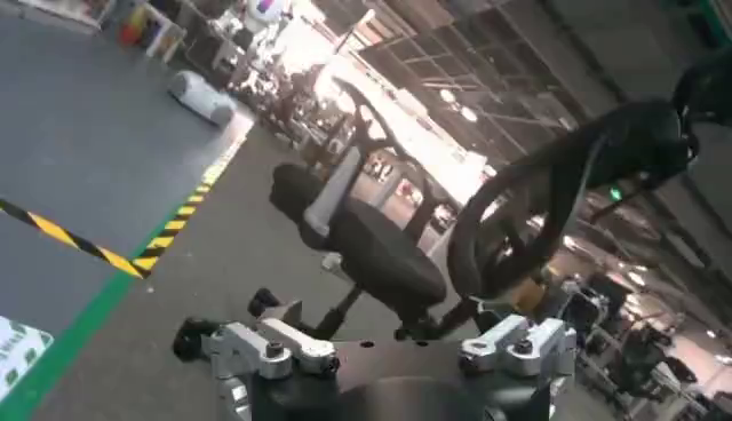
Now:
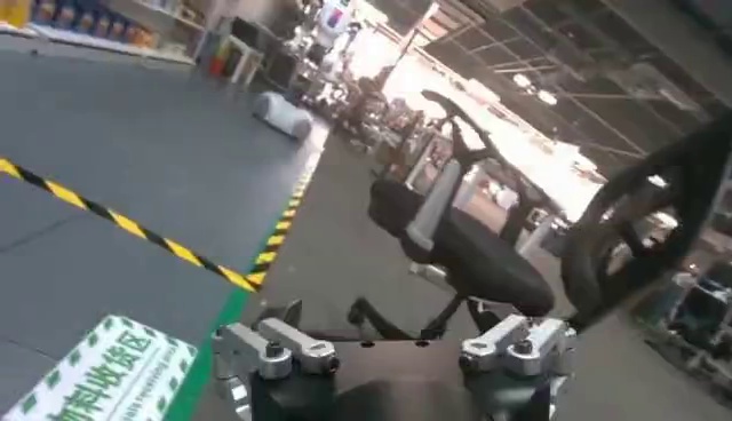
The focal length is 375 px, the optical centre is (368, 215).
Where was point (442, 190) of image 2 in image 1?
[340, 176]
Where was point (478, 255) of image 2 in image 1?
[374, 244]
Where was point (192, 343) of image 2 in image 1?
[48, 331]
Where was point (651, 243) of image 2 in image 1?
[528, 239]
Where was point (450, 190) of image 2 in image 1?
[349, 177]
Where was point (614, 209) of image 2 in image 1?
[498, 205]
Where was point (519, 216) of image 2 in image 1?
[424, 214]
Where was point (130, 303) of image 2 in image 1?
out of view
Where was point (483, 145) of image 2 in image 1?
[383, 135]
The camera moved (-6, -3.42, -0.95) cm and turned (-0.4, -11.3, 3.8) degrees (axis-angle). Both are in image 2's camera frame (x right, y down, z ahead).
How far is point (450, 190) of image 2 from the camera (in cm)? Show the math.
Match in image 1: (349, 177)
Lens distortion: small
Corrected for the turn = (349, 177) rotated by (0.4, 11.3, -3.8) degrees = (421, 173)
Disparity in x = 421 - 450 = -29 px
Pixels from centre = 421 - 368 = 53 px
Depth = (focal length * move right - pixels from centre * move ahead) / disparity = (375 * (-6) - 53 * (-0.95)) / (-29) = (-2250 - (-50.35)) / (-29) = -2199.65 / (-29) = 75.9 cm
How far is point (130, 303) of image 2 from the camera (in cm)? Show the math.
Match in image 1: out of view, so can't triangulate
Depth ≈ 85.6 cm
